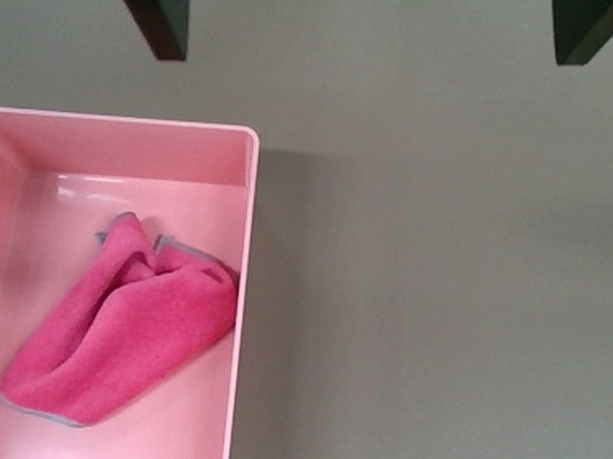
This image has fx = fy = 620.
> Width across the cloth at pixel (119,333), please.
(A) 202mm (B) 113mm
(B)
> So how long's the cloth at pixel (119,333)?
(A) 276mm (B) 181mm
(B)
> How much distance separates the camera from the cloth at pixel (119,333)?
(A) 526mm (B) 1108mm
(A)
